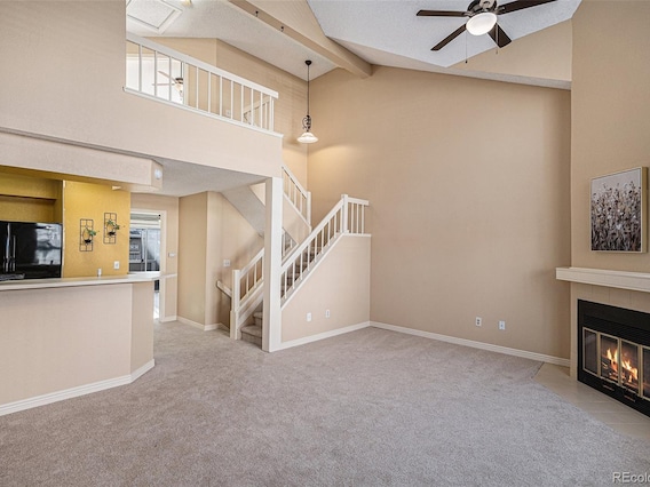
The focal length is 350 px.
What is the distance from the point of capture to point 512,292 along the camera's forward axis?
492 cm

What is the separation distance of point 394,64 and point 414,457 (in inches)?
225

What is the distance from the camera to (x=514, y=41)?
432cm

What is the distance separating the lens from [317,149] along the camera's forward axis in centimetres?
763

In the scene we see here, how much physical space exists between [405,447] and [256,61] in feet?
23.0

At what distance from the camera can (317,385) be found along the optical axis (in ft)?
12.1

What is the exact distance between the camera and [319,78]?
768 cm

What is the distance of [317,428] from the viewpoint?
2816 millimetres

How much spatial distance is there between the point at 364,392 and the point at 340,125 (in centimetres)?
538

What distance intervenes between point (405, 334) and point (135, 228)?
8.96 meters

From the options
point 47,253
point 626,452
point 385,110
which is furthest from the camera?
point 385,110

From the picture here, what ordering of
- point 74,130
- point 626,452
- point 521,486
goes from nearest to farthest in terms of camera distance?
point 521,486
point 626,452
point 74,130

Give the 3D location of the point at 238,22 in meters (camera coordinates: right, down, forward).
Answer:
(-1.42, -3.62, 5.67)

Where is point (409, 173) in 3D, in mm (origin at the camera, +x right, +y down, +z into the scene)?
(1452, -1221, 6044)

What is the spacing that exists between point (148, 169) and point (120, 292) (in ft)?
4.39

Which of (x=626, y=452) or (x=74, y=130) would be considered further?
(x=74, y=130)

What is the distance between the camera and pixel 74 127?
308 centimetres

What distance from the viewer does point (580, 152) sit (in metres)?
3.96

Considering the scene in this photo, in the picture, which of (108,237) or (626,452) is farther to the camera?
(108,237)

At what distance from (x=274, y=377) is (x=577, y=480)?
2.74m

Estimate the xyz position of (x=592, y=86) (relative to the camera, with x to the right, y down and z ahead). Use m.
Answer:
(2.86, -1.69, 3.77)

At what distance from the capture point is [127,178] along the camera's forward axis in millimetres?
3560
